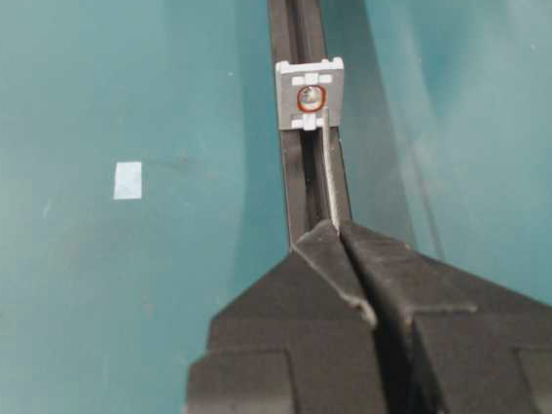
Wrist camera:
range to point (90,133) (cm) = 26.3
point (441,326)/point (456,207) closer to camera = point (441,326)
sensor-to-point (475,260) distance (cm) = 22.9
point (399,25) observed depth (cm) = 29.7
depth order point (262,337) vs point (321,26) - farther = point (321,26)
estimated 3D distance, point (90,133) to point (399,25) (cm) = 14.9
